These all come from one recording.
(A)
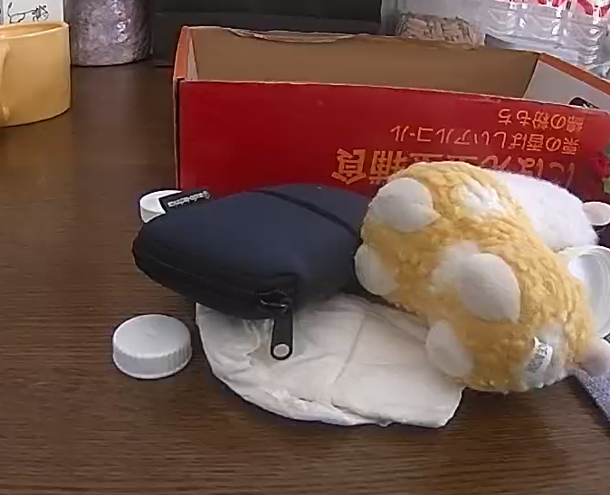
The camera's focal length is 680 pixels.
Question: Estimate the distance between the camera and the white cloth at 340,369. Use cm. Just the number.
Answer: 23.1

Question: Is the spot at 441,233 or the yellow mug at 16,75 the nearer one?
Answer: spot at 441,233

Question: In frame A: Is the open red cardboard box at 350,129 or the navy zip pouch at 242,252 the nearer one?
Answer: navy zip pouch

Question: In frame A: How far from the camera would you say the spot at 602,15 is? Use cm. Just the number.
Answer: 80.1

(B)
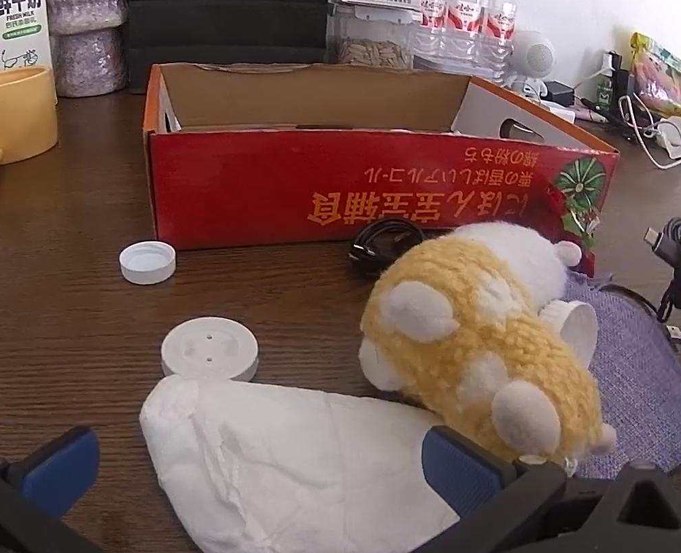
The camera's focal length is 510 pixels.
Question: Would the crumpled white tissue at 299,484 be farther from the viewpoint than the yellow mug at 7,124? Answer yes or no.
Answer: No.

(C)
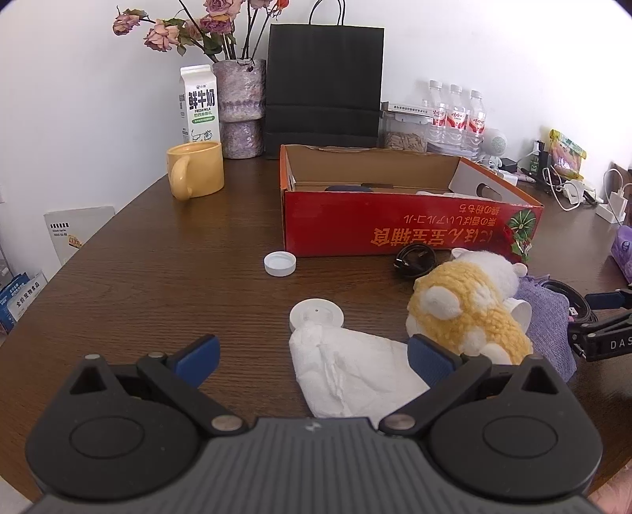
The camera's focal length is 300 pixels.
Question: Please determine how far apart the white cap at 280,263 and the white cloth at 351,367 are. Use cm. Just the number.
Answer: 13.3

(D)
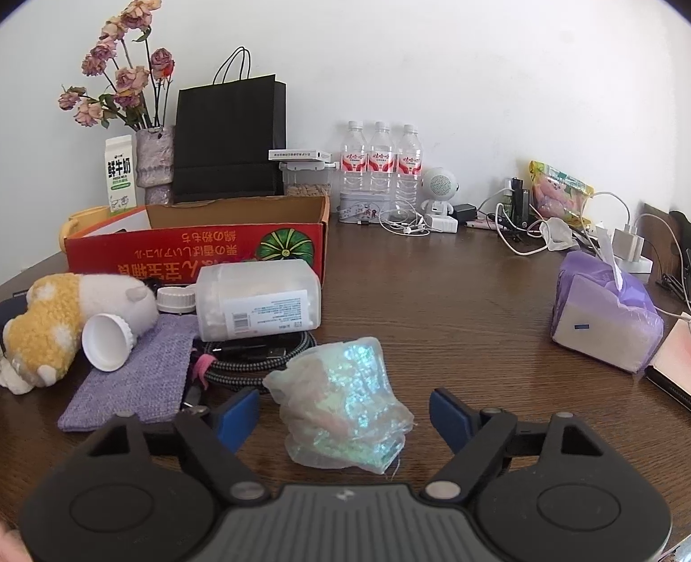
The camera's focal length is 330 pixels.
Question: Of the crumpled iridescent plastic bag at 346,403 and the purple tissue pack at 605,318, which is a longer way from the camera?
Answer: purple tissue pack

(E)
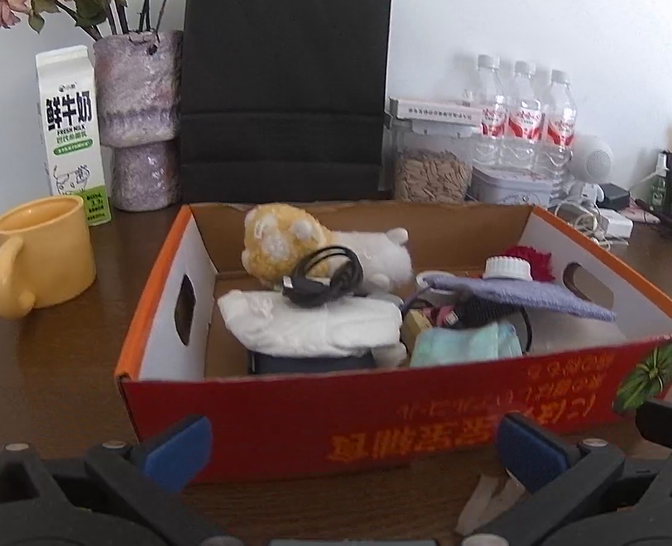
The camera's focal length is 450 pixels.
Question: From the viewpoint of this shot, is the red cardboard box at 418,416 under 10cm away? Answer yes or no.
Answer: No.

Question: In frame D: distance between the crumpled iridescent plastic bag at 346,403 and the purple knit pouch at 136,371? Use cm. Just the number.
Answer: 13.8

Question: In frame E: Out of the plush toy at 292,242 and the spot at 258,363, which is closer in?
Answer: spot at 258,363

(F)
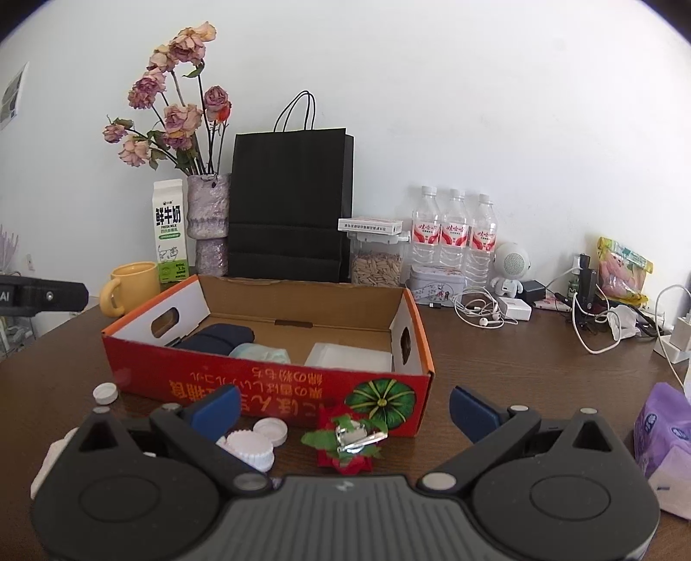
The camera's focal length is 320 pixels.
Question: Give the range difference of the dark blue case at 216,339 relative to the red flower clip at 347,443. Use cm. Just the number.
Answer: 12.9

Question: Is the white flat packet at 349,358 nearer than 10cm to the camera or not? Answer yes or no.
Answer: No.

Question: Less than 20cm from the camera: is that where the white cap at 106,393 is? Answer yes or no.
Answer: No.

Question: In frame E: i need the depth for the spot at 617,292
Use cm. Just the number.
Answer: 29.1

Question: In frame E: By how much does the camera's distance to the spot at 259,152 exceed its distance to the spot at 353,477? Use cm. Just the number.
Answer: 33.2

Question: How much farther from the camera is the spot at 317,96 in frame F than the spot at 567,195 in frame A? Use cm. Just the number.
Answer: 32.5

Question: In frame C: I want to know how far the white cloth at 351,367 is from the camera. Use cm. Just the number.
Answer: 16.8

